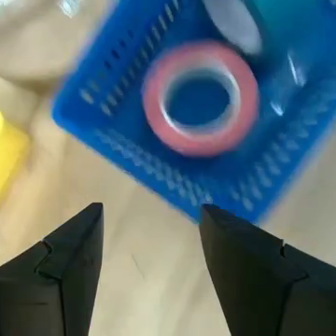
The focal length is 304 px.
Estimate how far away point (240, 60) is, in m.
0.15
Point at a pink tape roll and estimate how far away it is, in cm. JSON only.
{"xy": [200, 97], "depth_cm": 17.2}
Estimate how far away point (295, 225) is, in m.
0.18
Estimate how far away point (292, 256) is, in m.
0.07
